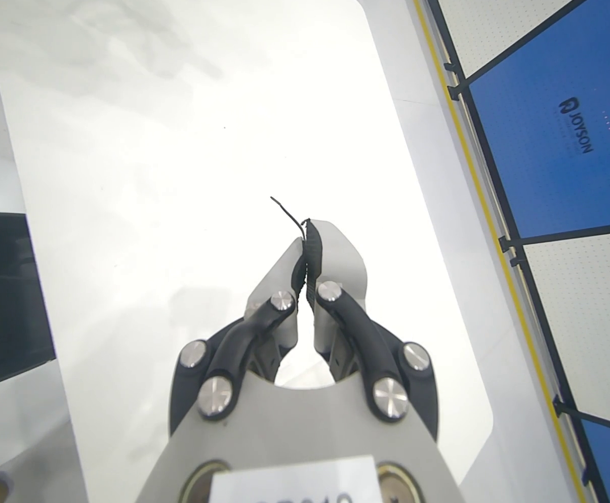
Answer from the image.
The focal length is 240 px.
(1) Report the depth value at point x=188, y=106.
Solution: I'd estimate 0.277 meters.
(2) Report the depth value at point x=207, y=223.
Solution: I'd estimate 0.269 meters.
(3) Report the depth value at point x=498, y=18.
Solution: I'd estimate 1.543 meters.
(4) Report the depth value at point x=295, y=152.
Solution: I'd estimate 0.342 meters.
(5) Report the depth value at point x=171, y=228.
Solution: I'd estimate 0.251 meters.
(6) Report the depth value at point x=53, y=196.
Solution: I'd estimate 0.208 meters.
